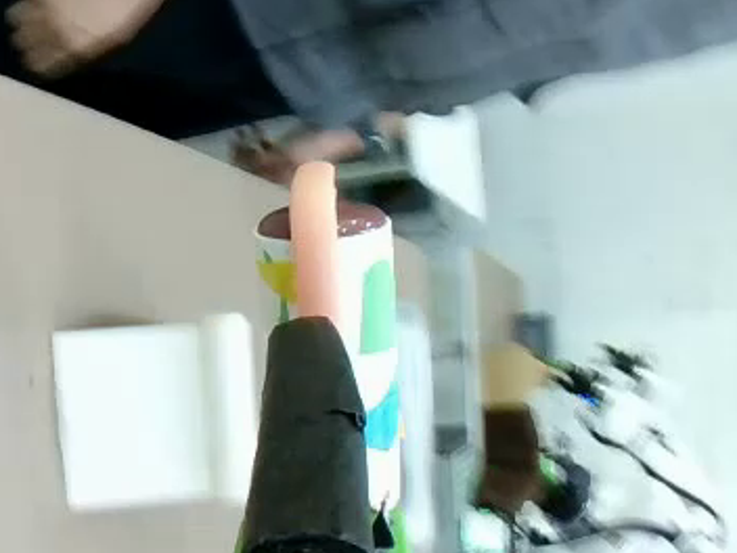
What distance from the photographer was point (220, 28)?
25.09 inches

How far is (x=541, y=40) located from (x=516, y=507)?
24.23 inches

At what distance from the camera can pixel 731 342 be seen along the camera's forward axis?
3.742 m

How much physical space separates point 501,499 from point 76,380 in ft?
2.352

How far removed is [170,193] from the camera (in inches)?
21.21

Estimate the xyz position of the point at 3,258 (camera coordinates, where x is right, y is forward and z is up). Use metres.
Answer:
(-0.194, 0.371, 0.013)

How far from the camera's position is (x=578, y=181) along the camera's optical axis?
13.727ft

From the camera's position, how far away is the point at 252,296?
648 millimetres

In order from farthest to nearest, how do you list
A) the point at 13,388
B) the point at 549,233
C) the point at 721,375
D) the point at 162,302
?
the point at 549,233
the point at 721,375
the point at 162,302
the point at 13,388

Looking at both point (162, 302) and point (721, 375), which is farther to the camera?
point (721, 375)

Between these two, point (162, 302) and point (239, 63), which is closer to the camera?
point (162, 302)

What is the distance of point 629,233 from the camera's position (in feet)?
13.250

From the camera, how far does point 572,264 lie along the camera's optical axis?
13.639 feet

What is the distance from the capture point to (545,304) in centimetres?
418.3

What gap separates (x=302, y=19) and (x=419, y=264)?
2.034 ft

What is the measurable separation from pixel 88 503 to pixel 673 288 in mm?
3954

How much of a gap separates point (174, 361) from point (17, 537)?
134 millimetres

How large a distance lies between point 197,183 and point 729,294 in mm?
3826

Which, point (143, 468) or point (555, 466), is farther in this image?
point (555, 466)

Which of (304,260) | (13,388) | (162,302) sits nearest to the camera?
(304,260)

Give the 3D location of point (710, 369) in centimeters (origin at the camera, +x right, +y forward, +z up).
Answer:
(184.9, 377.4, -45.0)

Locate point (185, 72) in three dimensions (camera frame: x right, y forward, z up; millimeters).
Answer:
(-162, 659, 189)

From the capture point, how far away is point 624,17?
0.608 metres
